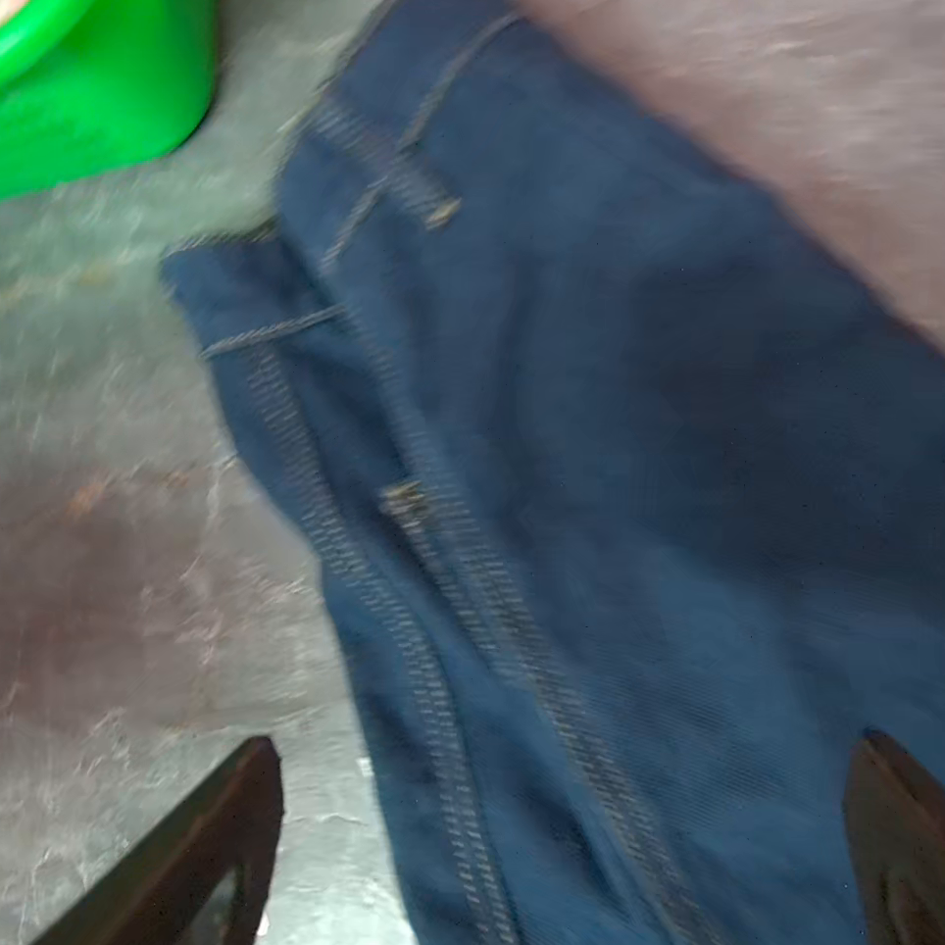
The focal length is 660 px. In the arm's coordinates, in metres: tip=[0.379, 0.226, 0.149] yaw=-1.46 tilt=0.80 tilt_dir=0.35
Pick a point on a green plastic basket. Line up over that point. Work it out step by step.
Green plastic basket: pixel (78, 90)
Where the gripper would land: (634, 694)
Gap right in the image ≈ -0.203 m
Gap up in the image ≈ 0.205 m
Image right, in the arm's axes = (cos(yaw), sin(yaw)) = (cos(-1.46), sin(-1.46)) = (0.111, -0.994)
Image up, in the arm's axes = (-sin(yaw), cos(yaw)) = (0.994, 0.111)
Move = gap right × image right + gap up × image up = -0.203 × (0.111, -0.994) + 0.205 × (0.994, 0.111) = (0.181, 0.225) m
Goal = tip + move = (0.379, 0.226) + (0.181, 0.225) = (0.560, 0.451) m
Distance to move = √(0.181² + 0.225²) = 0.289 m
Lined up before the move (within 0.02 m)? 0.289 ≥ 0.02, so no
